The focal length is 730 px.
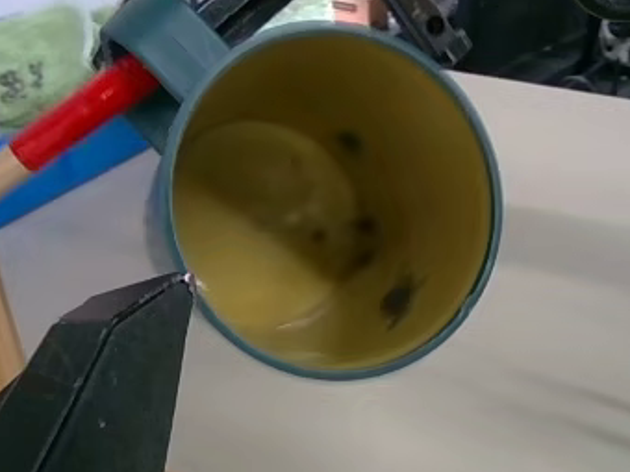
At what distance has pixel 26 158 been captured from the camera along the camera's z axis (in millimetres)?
177

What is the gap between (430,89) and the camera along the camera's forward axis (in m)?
0.166

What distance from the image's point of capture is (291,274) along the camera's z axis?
207 millimetres

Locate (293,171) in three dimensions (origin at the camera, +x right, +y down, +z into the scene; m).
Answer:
(-0.006, -0.018, 0.207)

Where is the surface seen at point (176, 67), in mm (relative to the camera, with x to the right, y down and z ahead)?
(-30, -38, 168)

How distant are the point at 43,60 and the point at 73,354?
0.565 metres

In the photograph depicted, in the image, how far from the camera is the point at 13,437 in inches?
2.54

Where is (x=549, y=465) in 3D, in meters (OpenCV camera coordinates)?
(0.100, 0.099, 0.302)

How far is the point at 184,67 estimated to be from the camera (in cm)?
16.8

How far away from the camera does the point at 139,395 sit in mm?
82

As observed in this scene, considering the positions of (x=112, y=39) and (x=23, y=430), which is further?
(x=112, y=39)

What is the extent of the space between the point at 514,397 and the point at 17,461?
1.001ft

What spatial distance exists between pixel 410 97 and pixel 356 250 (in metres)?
0.054

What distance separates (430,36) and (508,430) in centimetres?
19.5

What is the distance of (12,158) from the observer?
17.8 cm

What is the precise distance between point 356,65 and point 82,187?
42.2cm

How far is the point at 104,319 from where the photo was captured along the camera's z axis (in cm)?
8.0

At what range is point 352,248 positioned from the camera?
0.692 ft

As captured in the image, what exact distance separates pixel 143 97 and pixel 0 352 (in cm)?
7.6
